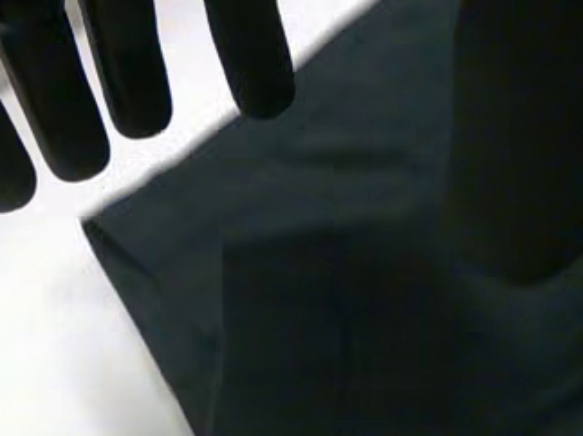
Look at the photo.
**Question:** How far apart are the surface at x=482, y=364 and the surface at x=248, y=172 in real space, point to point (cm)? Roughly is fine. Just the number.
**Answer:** 17

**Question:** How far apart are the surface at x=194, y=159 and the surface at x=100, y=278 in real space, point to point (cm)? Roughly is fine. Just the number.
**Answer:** 9

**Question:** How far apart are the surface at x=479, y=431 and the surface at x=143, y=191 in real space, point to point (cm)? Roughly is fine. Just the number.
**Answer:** 24

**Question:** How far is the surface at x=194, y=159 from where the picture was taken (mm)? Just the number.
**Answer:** 385

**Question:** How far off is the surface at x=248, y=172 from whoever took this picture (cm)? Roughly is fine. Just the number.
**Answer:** 35

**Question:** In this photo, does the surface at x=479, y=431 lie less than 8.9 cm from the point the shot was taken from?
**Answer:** Nope.

